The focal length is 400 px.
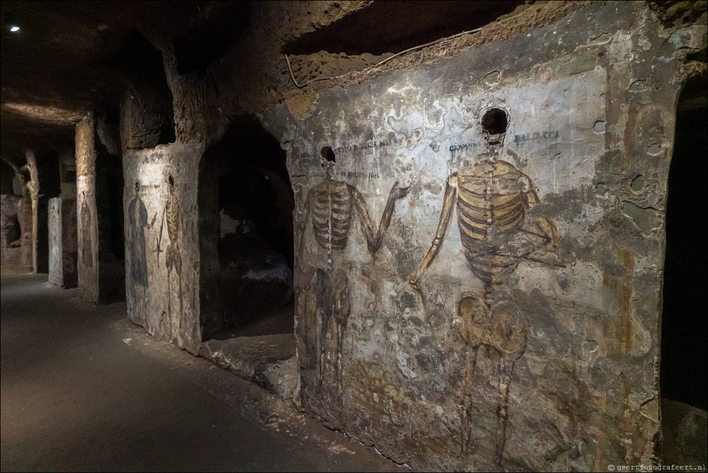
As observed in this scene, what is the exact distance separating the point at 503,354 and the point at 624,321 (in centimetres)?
54

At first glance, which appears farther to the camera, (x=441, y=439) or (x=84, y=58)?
(x=84, y=58)

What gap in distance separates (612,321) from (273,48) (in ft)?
9.03

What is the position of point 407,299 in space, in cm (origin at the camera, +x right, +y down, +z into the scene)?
(31, 36, 235)

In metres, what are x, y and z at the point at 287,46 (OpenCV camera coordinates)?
(-0.48, -1.36, 2.90)

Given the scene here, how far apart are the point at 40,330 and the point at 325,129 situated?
5.16m

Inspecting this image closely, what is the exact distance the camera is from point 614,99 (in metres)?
1.61

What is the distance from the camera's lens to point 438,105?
2.14 metres

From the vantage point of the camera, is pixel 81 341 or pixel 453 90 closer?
pixel 453 90

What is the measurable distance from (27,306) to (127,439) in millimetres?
5461

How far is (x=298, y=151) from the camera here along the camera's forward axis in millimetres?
2949

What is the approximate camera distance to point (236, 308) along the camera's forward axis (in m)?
4.47

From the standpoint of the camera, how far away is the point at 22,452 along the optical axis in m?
2.75

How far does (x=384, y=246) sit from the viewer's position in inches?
96.2

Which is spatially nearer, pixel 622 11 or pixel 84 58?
pixel 622 11

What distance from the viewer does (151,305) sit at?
496 cm

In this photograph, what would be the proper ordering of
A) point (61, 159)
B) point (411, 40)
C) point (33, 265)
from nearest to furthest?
1. point (411, 40)
2. point (61, 159)
3. point (33, 265)

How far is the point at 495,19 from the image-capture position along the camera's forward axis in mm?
2193

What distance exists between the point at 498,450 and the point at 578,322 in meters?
0.79

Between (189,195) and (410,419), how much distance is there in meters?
3.06

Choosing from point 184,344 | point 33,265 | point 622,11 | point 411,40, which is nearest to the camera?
point 622,11

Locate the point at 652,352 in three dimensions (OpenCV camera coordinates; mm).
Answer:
(1167, 453, 1580)

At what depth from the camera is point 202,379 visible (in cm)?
375
